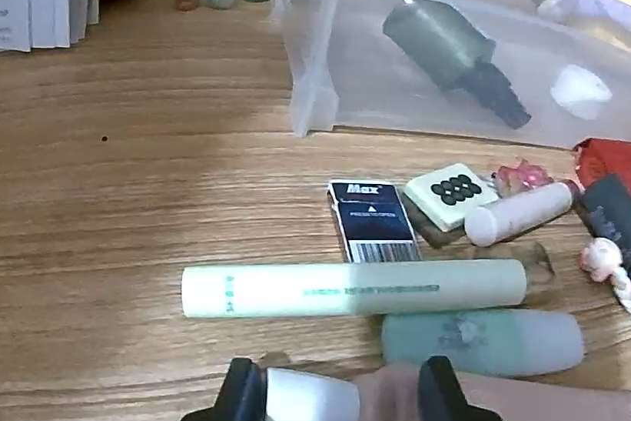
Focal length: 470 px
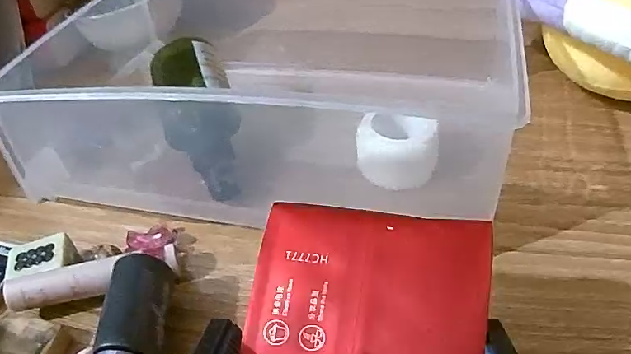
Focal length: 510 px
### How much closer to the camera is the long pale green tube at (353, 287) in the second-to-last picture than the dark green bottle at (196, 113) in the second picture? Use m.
0.048m

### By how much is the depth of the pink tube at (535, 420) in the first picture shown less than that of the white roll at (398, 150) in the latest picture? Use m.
0.049m

